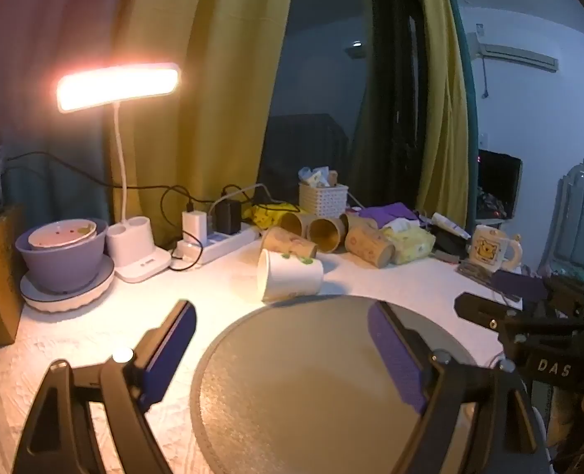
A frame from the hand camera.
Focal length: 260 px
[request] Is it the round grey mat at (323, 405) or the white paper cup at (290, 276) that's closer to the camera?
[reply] The round grey mat
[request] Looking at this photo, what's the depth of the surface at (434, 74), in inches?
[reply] 34.6 in
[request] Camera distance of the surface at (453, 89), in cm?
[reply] 92.9 cm
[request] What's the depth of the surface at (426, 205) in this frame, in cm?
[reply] 111.1 cm
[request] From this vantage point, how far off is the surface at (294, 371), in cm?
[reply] 22.5 cm
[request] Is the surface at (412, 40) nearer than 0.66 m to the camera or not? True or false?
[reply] False
